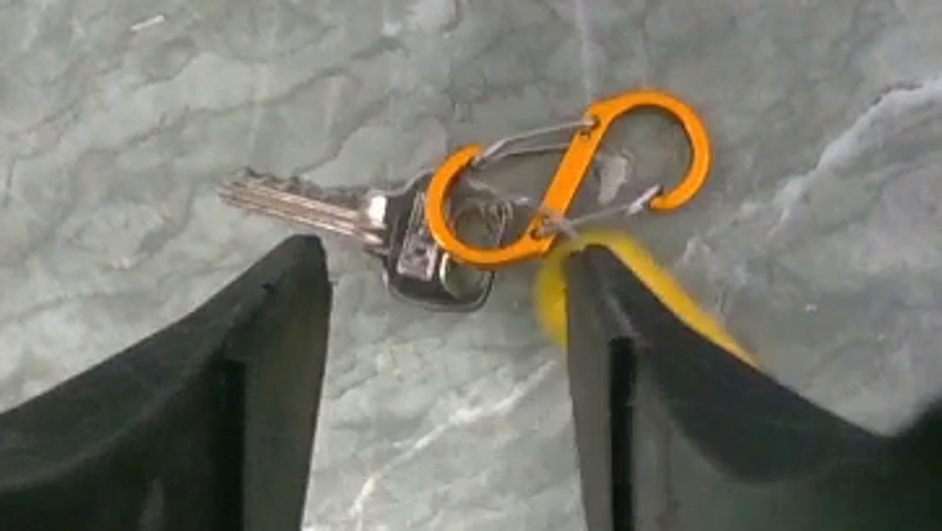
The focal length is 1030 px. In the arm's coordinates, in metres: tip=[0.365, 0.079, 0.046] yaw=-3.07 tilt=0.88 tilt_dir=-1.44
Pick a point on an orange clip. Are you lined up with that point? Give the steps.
Orange clip: pixel (537, 235)
Going straight down, the gripper lands at: (483, 232)
Error right in the image: about 0.010 m
Error up in the image: about 0.000 m
Image right, in the arm's axes = (cos(yaw), sin(yaw)) = (cos(-3.07), sin(-3.07)) = (-0.997, -0.072)
Image up, in the arm's axes = (-sin(yaw), cos(yaw)) = (0.072, -0.997)
Move = error right * image right + error up * image up = 0.010 * (-0.997, -0.072) + 0.000 * (0.072, -0.997) = (-0.010, -0.001) m
New position = tip + move = (0.365, 0.079) + (-0.010, -0.001) = (0.355, 0.078) m
Length of the move = sqrt((-0.010)^2 + (-0.001)^2) = 0.010 m
Lined up (within 0.02 m)? 0.010 < 0.02, so yes
